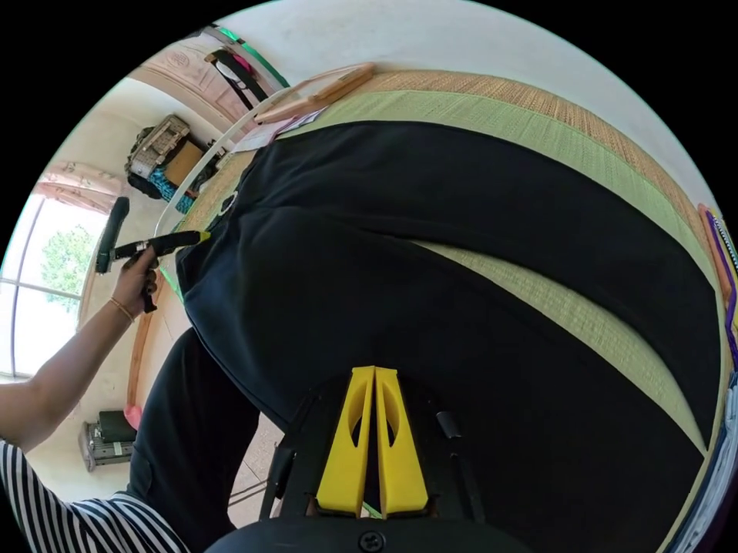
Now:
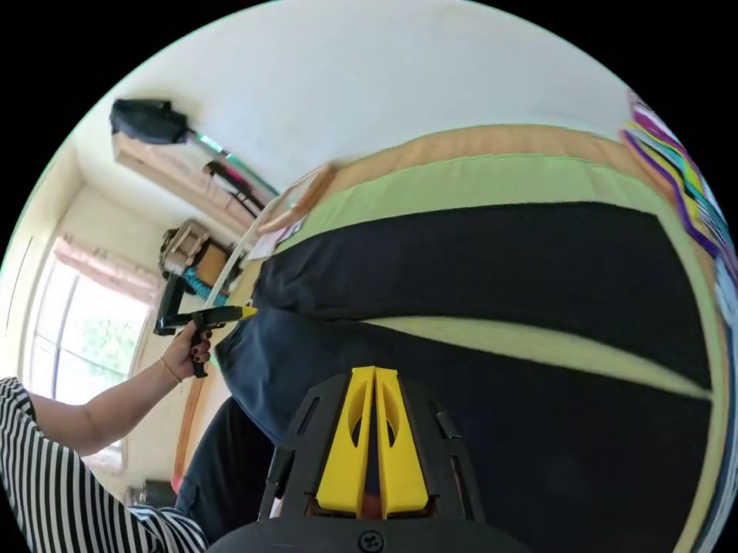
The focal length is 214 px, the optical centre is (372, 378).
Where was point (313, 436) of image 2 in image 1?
on the gripper
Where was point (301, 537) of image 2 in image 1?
on the gripper
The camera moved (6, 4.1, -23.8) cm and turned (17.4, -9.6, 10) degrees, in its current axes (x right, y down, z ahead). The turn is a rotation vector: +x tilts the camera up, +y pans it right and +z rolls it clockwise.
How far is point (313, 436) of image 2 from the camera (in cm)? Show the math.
In image 1: it moves with the camera, so can't triangulate
Depth ~ 7.7 cm
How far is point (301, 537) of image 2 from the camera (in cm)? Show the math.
In image 1: it moves with the camera, so can't triangulate
Depth ~ 4.4 cm
